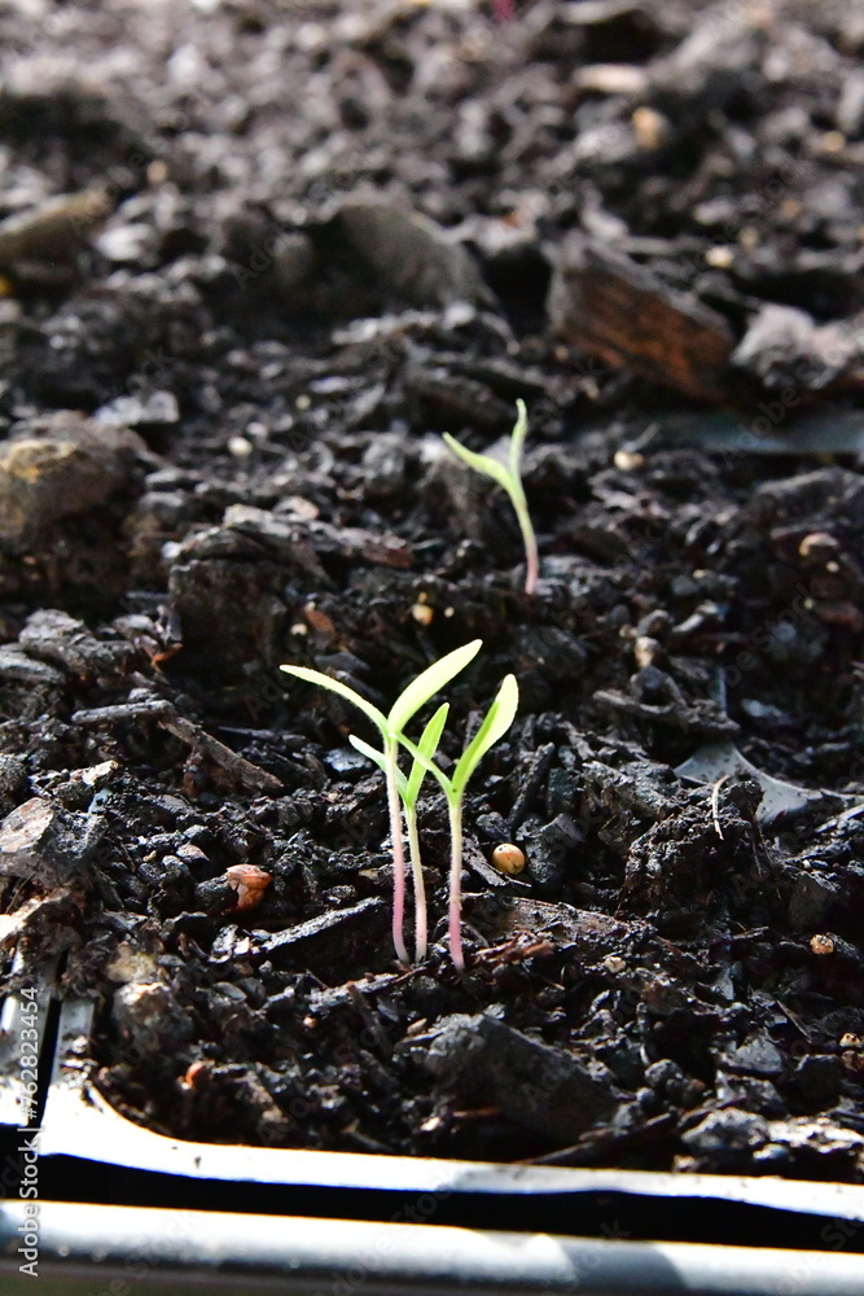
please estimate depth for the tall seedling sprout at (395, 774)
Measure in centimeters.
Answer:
18.9 cm.
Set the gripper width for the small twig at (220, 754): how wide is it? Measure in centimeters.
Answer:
0.3 cm.
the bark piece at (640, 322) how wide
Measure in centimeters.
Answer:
1.7 cm.
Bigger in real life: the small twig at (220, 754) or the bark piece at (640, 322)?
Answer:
The bark piece.
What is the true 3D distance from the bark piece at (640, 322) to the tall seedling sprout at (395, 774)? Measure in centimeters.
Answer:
13.0 cm.
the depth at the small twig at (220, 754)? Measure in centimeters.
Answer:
21.5 cm.
